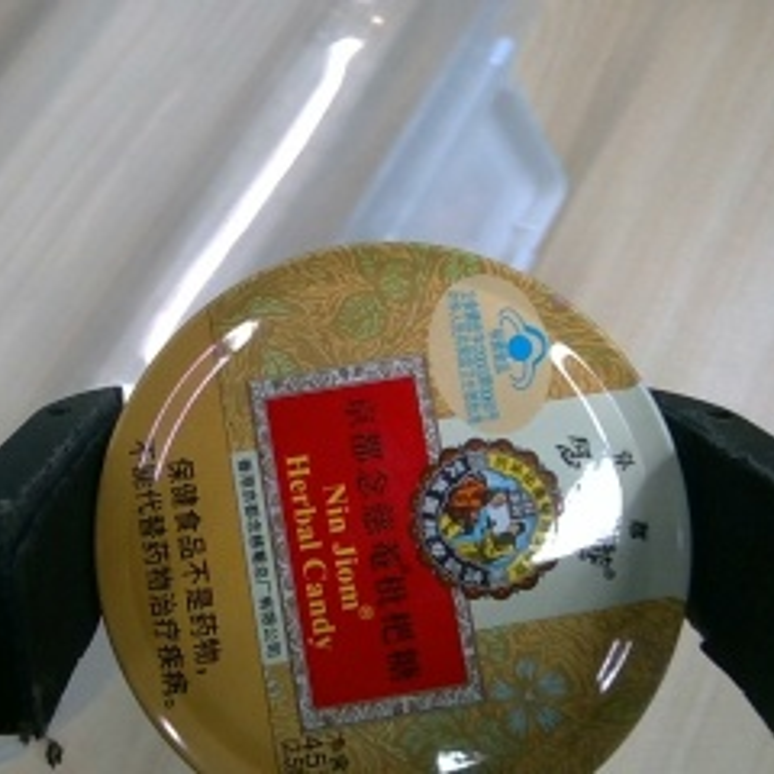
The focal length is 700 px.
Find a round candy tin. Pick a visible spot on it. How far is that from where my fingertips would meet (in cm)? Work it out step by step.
Where the fingertips would meet: pixel (376, 433), depth ≈ 11.4 cm
Round candy tin: pixel (395, 562), depth ≈ 7.6 cm
Forward = object depth - fingertip depth = 7.6 - 11.4 = -3.8 cm
Right of the fingertips ≈ -0.1 cm
Down from the fingertips ≈ 1.2 cm
Total distance = sqrt(forward^2 + right^2 + down^2) = sqrt((-3.8)^2 + (-0.1)^2 + 1.2^2) = 4.0 cm
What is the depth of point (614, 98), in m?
0.262
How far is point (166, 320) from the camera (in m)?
0.249
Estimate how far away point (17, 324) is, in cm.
25.1
